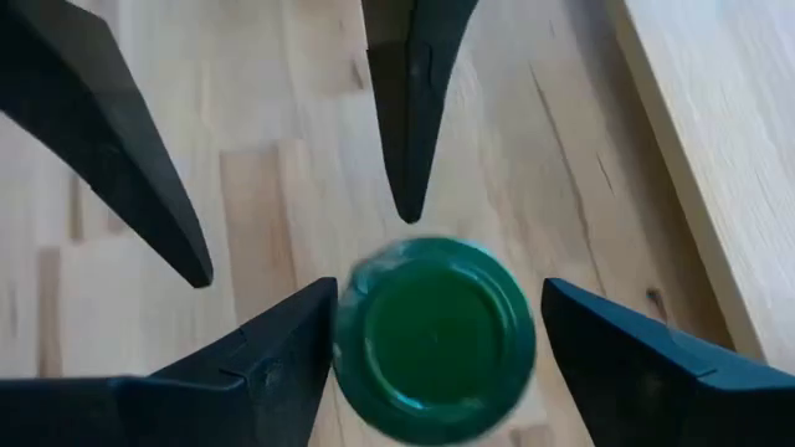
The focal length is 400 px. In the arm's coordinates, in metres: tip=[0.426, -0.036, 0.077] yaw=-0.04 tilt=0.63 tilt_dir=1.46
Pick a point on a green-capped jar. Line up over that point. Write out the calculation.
Green-capped jar: pixel (434, 338)
Spot straight below the gripper: (443, 292)
Error right in the image ≈ -0.006 m
Error up in the image ≈ -0.011 m
Image right, in the arm's axes = (cos(yaw), sin(yaw)) = (cos(-0.04), sin(-0.04)) = (0.999, -0.040)
Image up, in the arm's axes = (-sin(yaw), cos(yaw)) = (0.040, 0.999)
Move = error right × image right + error up × image up = -0.006 × (0.999, -0.040) + (-0.011) × (0.040, 0.999) = (-0.006, -0.011) m
Target = tip + move = (0.426, -0.036) + (-0.006, -0.011) = (0.420, -0.047) m
Distance to move = √((-0.006)² + (-0.011)²) = 0.013 m
Already lined up (within 0.02 m)? 0.013 < 0.02, so yes
